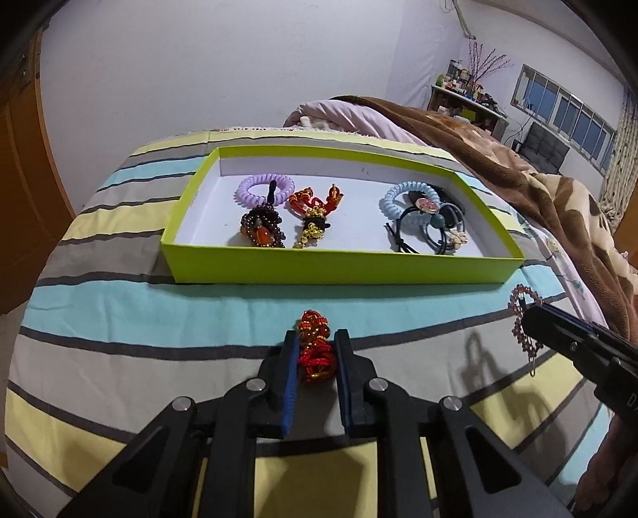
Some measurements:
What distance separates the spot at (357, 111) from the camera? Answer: ~0.534 m
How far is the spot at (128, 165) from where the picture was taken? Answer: ~0.251 m
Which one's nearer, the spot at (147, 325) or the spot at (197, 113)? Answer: the spot at (147, 325)
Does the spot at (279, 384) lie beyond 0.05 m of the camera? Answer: yes
